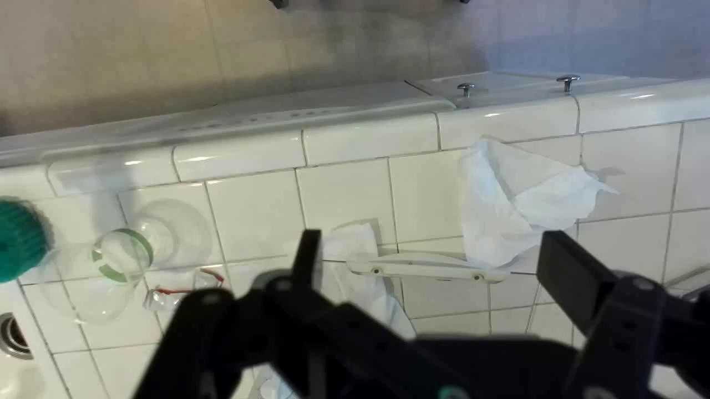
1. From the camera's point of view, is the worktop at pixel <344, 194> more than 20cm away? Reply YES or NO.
YES
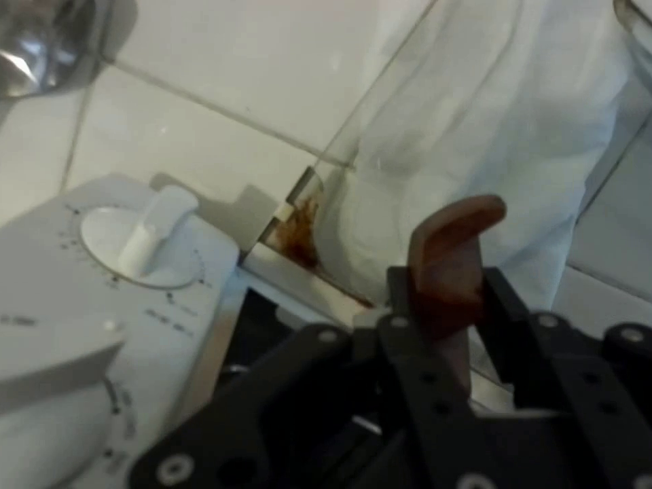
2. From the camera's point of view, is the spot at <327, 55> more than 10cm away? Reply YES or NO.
YES
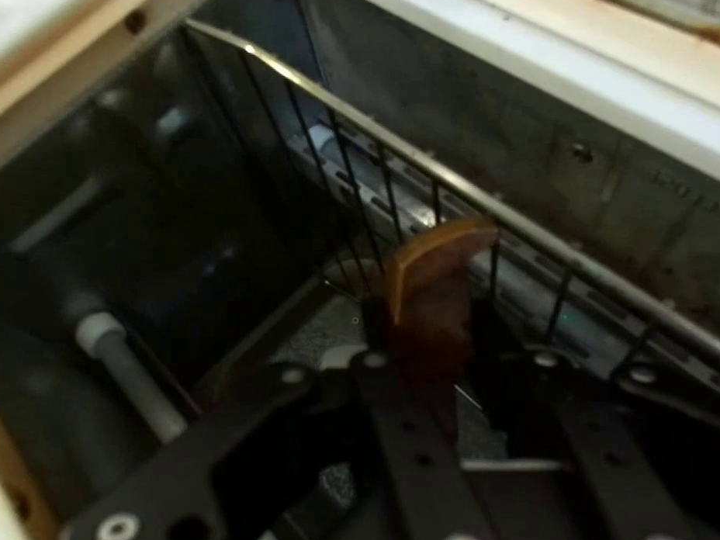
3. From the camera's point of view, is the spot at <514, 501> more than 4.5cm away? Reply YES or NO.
YES
